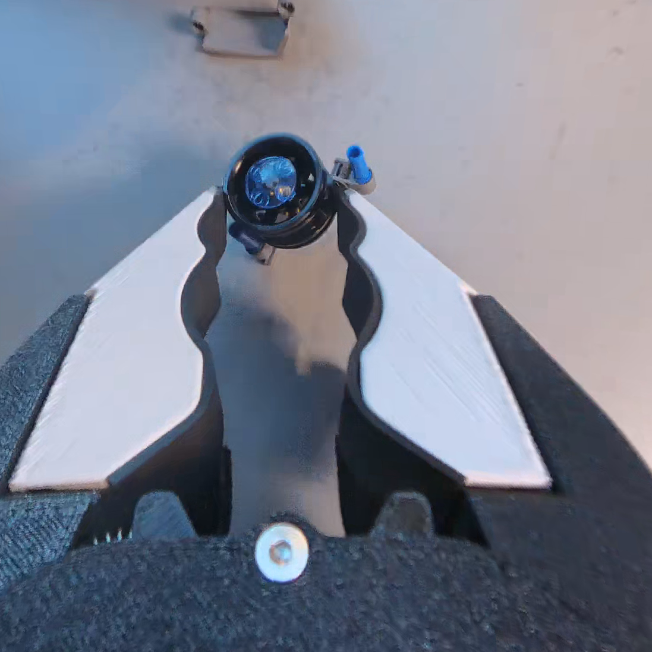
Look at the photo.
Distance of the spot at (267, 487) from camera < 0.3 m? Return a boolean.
true
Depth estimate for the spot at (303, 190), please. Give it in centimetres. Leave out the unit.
13.2
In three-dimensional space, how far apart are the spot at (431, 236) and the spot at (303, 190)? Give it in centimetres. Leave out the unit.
5.8
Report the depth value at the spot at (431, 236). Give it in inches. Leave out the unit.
6.7
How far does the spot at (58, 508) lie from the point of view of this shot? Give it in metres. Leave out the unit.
0.061
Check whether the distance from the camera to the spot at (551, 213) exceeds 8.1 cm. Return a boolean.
true
